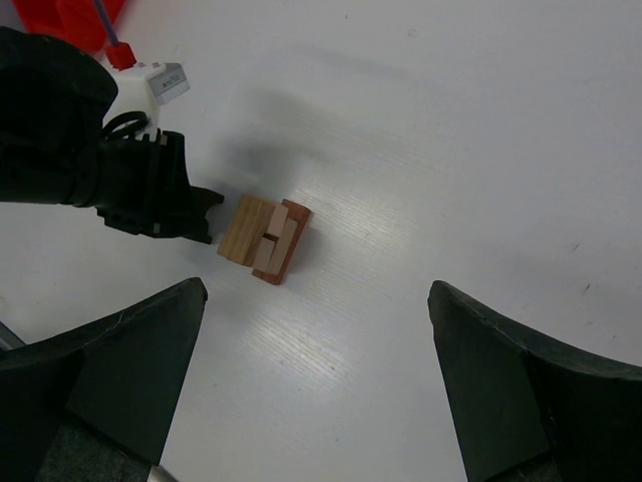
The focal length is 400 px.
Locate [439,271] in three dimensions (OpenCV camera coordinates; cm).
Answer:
(10.7, 3.2, 37.9)

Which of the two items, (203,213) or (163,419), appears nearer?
(163,419)

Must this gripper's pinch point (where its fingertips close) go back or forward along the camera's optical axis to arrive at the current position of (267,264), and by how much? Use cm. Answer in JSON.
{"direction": "forward", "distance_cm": 23.6}

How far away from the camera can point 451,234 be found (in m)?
0.38

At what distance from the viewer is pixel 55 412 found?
0.07 meters

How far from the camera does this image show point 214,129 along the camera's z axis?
488 millimetres

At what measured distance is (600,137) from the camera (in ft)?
1.17

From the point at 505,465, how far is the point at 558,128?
1.206 feet

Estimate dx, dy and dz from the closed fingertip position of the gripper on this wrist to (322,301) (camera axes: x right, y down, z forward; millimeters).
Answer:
(-1, 47, 260)

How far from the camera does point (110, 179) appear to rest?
322mm

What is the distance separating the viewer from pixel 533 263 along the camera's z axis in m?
0.35

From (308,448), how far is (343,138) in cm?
32.4

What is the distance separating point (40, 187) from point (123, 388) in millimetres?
248

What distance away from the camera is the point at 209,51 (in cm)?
51.1

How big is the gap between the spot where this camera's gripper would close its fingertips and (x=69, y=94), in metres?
0.21

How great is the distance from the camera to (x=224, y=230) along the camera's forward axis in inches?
18.10

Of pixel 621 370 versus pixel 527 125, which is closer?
pixel 621 370

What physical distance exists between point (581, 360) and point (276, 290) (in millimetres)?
369

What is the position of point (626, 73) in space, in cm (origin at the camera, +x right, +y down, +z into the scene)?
(27.3, -15.1, 35.7)

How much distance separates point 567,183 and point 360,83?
234 mm

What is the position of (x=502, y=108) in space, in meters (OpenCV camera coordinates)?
(0.171, -0.128, 0.386)

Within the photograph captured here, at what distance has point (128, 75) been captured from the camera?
326mm

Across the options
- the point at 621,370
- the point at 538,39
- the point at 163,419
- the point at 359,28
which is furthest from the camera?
the point at 359,28

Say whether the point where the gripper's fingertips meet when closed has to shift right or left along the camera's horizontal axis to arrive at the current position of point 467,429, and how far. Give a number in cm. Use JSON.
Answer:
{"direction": "right", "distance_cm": 4.3}

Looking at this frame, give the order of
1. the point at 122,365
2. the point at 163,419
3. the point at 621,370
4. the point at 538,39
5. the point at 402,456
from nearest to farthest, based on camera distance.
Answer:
the point at 621,370, the point at 122,365, the point at 163,419, the point at 402,456, the point at 538,39

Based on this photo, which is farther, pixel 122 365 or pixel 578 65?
pixel 578 65

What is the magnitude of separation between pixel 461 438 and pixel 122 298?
479 millimetres
